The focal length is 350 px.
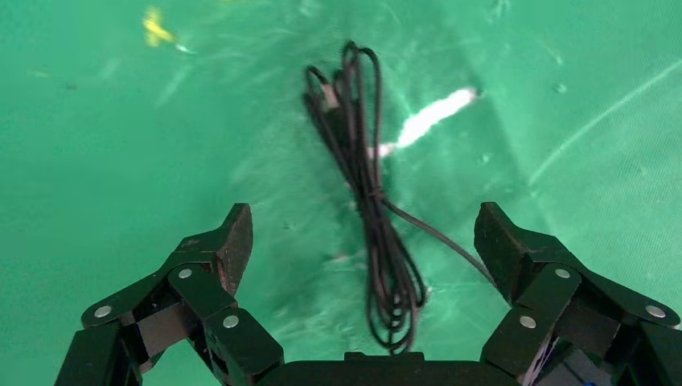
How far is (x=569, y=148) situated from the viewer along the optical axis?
20.5 cm

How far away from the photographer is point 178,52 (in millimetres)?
184

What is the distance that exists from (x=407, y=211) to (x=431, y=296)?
5.1 cm

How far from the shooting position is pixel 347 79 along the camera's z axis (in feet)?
0.615

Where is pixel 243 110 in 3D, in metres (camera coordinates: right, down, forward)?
(-0.054, -0.046, 0.188)

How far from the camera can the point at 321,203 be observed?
193 mm

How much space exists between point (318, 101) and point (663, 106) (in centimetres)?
20.9

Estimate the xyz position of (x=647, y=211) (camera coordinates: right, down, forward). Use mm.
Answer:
(185, 9, 212)

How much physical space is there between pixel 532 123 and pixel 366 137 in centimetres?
9.9

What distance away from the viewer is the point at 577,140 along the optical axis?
20.6 centimetres

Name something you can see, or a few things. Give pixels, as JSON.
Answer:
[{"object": "cord", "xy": [369, 201]}]

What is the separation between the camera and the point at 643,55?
0.209m

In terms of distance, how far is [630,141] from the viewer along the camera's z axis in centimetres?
20.9

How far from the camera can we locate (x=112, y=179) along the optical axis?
182 millimetres

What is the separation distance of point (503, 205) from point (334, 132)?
106mm
